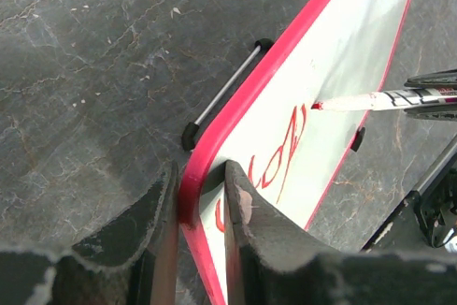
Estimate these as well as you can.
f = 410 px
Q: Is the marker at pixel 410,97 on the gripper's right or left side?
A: right
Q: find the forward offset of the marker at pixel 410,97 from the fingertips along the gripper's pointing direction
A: 6.4 cm
